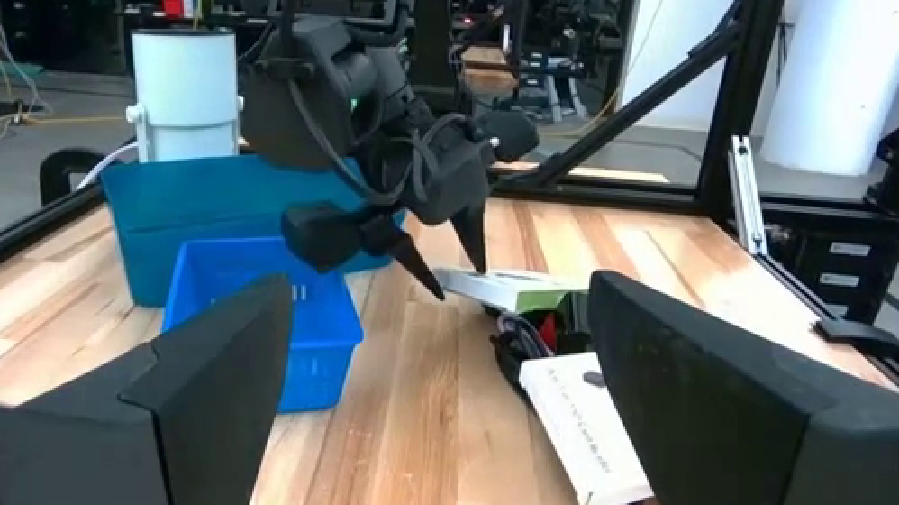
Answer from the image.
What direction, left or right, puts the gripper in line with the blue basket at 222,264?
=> Left.
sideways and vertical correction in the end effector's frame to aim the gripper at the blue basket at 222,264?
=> 0.144 meters to the left; 0.148 meters down.
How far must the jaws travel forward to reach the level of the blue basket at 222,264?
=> Approx. 0.311 meters.
